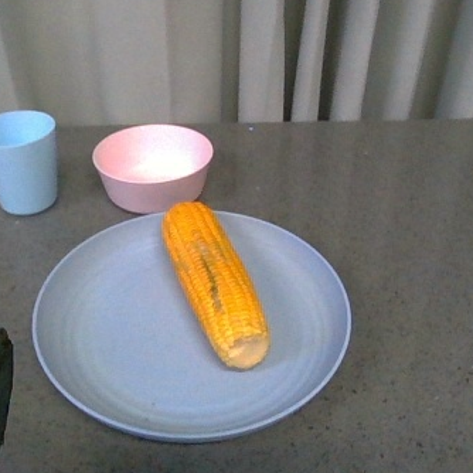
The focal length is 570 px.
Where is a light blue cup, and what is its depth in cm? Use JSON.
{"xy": [19, 157], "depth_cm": 50.2}
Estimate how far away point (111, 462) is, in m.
0.328
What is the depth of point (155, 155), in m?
0.604
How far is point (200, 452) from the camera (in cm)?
33.3
